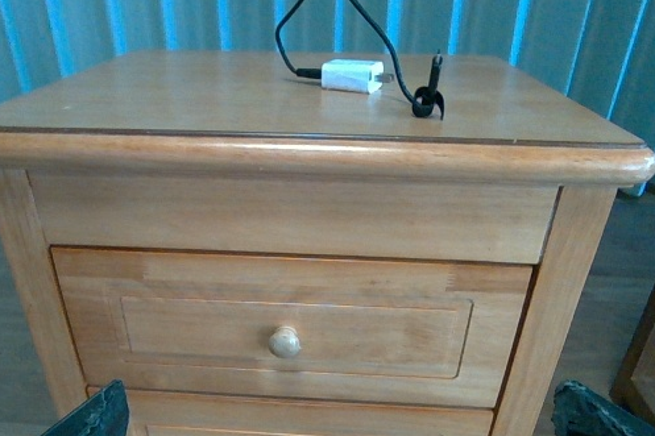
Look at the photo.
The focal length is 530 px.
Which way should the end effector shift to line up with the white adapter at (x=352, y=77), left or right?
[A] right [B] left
A
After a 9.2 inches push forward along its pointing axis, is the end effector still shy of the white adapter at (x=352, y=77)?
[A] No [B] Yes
B
